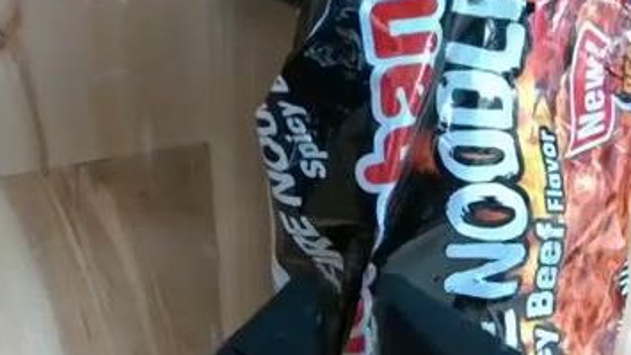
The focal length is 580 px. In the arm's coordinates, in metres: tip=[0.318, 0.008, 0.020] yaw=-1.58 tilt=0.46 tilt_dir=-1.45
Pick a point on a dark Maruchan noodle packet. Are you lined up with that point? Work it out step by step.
Dark Maruchan noodle packet: pixel (452, 118)
Going straight down, the gripper lands at: (271, 242)
Offset right in the picture: about 0.016 m
Offset up in the picture: about 0.035 m
Picture right, in the arm's axes = (cos(yaw), sin(yaw)) = (cos(-1.58), sin(-1.58)) = (-0.009, -1.000)
Picture up, in the arm's axes = (-sin(yaw), cos(yaw)) = (1.000, -0.009)
Move = offset right * picture right + offset up * picture up = 0.016 * (-0.009, -1.000) + 0.035 * (1.000, -0.009) = (0.035, -0.016) m
Target = tip + move = (0.318, 0.008) + (0.035, -0.016) = (0.353, -0.008) m
Distance to move = sqrt(0.035^2 + (-0.016)^2) = 0.038 m
Lined up (within 0.02 m)? 0.038 >= 0.02, so no
